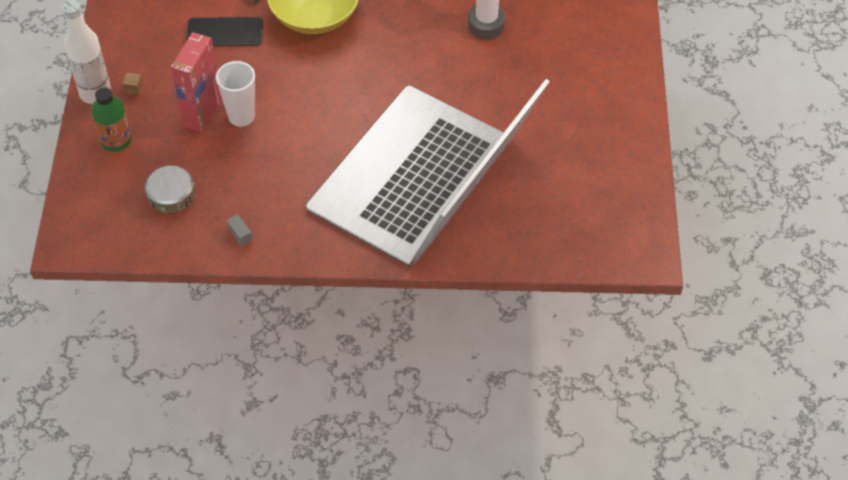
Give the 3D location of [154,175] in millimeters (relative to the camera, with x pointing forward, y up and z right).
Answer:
(2568, 114, -478)

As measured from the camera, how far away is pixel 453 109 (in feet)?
8.811

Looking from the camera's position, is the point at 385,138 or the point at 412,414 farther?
the point at 412,414

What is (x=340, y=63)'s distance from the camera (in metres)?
2.763

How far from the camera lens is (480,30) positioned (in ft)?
9.104

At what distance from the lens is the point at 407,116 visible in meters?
2.676

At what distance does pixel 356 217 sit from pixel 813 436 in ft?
3.679

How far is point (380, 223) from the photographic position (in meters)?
2.539

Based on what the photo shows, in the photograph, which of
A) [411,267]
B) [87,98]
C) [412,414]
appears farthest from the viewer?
[412,414]

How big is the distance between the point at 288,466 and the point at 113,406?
0.397 meters

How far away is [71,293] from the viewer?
3.183 m

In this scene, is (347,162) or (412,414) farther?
(412,414)

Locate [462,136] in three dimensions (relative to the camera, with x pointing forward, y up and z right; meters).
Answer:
(2.649, 0.189, 0.070)

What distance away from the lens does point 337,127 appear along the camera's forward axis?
2675 mm

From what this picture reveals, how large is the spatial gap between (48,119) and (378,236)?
1.271 metres

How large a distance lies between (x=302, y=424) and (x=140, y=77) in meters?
0.799

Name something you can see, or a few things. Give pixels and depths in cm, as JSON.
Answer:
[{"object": "bottle", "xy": [84, 54], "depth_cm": 259.1}, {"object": "phone", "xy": [228, 30], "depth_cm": 279.7}]

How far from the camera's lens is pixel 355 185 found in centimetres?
258.6
